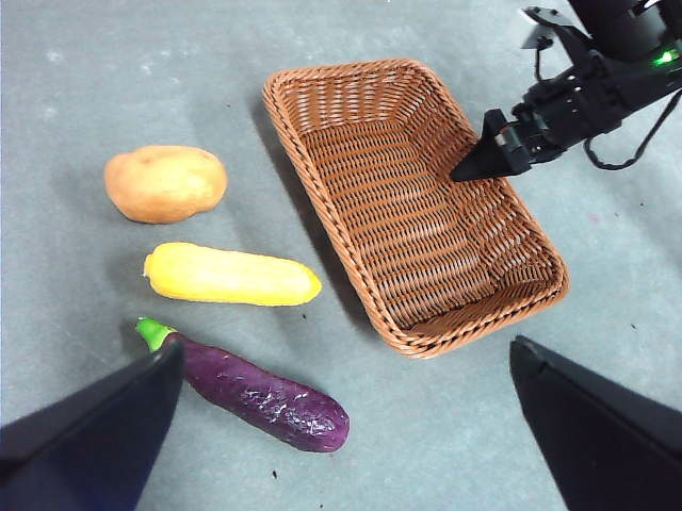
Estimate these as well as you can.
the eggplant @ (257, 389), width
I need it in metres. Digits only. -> 0.035
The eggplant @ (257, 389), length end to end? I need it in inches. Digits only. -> 6.1
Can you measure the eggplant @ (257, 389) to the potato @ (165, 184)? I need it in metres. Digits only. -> 0.173
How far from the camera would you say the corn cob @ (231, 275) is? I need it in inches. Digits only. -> 14.5
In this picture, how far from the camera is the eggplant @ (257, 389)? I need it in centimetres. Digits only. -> 33.2
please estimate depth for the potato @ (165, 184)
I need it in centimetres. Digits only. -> 37.6
